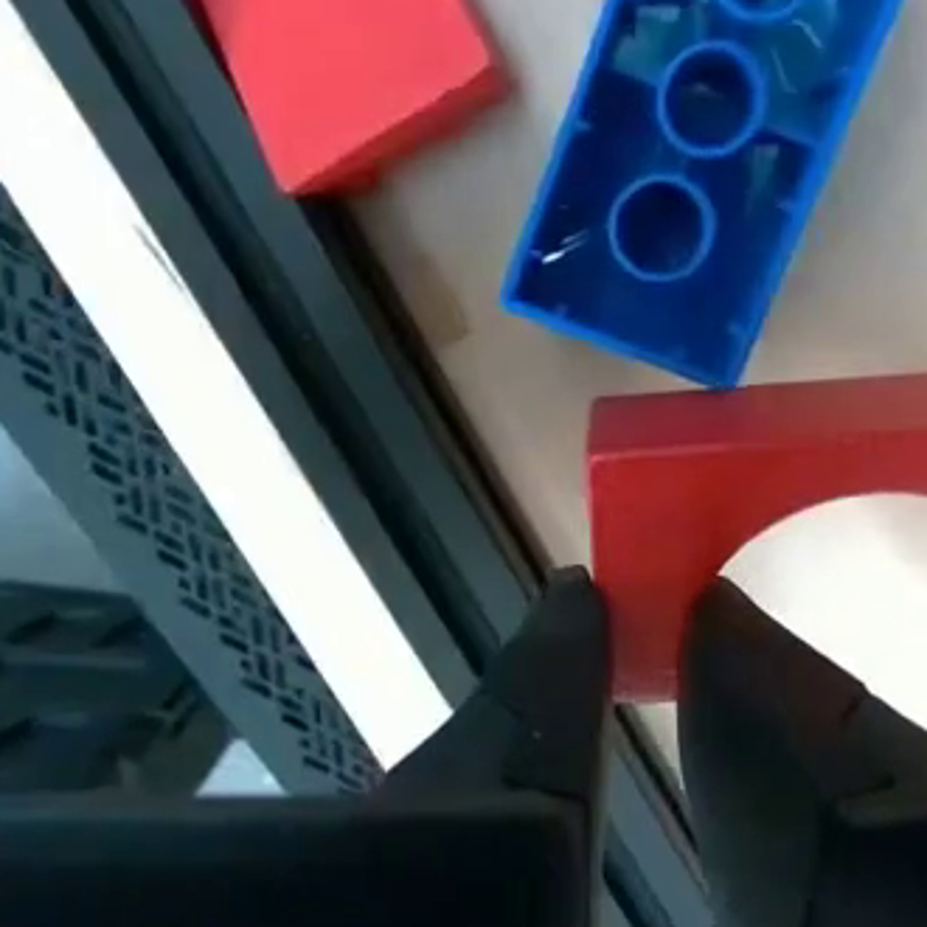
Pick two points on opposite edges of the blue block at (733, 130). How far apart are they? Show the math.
True size: about 3.2 cm
Opposite edges: (582, 75), (827, 165)
Size in pixels = sqrt((827 - 582)^2 + (165 - 75)^2) = 261 px
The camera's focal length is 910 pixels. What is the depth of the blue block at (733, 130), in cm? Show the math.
Distance from the camera = focal length * true size / size in pixels = 910 * 3.2 / 261 = 11.2 cm
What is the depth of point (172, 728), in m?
0.908
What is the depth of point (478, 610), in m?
0.137
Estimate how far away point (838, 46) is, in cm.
10.9
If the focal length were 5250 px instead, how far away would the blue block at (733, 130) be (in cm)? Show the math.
Distance from the camera = focal length * true size / size in pixels = 5250 * 3.2 / 261 = 64.4 cm
